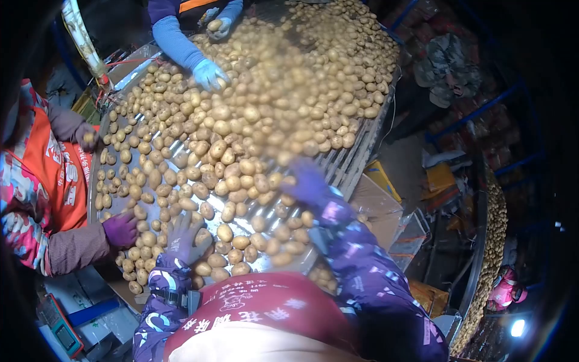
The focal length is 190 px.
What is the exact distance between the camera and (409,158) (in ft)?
5.022

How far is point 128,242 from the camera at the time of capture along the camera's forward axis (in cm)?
34.6

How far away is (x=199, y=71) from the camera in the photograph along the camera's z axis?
438 millimetres

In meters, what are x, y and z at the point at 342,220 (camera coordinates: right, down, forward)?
(0.114, 0.086, 0.386)

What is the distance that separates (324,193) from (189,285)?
1.257 ft

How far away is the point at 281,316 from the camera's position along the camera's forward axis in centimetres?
18.6

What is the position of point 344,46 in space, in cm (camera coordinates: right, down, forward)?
(25.4, -61.6, 65.9)

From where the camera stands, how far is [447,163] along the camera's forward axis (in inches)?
68.31

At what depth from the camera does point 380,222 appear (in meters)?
0.703

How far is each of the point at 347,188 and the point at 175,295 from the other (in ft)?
1.863

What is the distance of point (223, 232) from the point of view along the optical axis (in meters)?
0.469

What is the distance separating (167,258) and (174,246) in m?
0.049

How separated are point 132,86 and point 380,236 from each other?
122.4cm

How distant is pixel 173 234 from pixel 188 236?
0.049 m

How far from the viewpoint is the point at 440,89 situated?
0.935 m

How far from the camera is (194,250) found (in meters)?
0.386

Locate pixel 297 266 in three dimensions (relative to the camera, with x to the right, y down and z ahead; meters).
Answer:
(0.024, 0.234, 0.476)

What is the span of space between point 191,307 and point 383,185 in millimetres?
833
